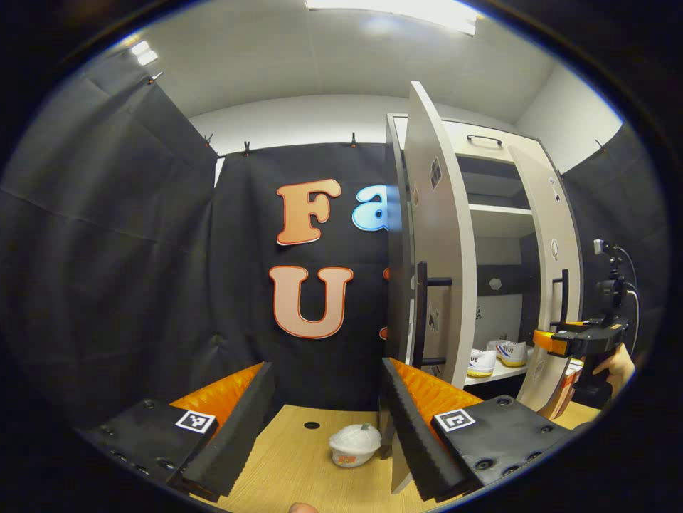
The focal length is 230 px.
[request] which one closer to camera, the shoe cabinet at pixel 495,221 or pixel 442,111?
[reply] shoe cabinet at pixel 495,221
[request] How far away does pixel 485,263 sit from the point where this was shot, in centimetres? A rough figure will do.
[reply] 68
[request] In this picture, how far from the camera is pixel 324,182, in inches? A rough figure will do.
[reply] 37
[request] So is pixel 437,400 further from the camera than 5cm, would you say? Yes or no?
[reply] Yes.
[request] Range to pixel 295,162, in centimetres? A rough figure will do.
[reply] 97
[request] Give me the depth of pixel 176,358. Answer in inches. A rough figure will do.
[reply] 21
